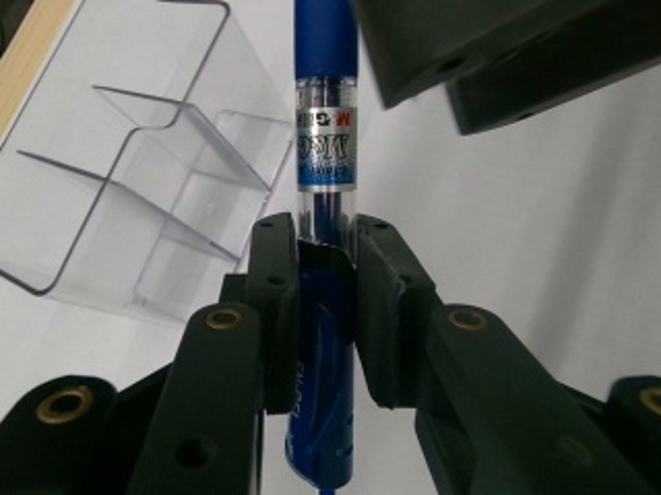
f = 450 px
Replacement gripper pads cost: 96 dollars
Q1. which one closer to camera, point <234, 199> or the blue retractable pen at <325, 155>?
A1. the blue retractable pen at <325, 155>

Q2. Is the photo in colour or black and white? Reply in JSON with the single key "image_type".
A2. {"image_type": "colour"}

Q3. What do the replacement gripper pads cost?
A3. The replacement gripper pads cost 96 dollars.

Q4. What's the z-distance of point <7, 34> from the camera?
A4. about 143.2 centimetres

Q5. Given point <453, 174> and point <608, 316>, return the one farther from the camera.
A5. point <453, 174>

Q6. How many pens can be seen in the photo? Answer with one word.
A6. One

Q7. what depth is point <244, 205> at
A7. about 22.1 centimetres

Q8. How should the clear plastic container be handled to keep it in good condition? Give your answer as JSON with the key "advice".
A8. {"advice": "Hold it gently by its outer walls and avoid knocking or scraping it, as clear plastic can crack or scratch."}

